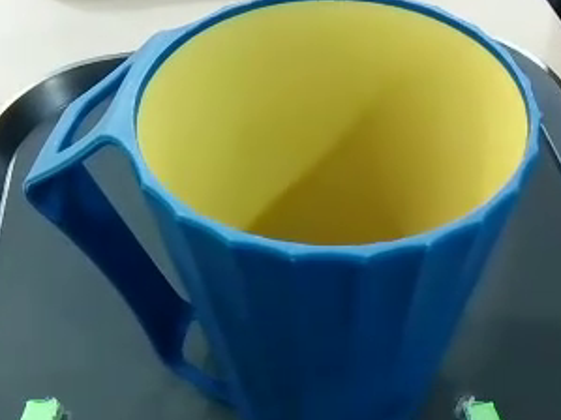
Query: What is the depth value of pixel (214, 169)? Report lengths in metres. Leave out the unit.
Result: 0.17
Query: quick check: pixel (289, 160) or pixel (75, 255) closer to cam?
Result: pixel (289, 160)
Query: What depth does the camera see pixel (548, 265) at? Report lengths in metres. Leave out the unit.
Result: 0.24
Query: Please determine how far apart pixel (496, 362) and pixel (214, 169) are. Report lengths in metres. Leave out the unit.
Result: 0.12
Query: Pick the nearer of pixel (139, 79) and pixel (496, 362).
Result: pixel (139, 79)
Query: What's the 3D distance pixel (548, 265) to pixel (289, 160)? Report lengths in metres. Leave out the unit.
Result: 0.12
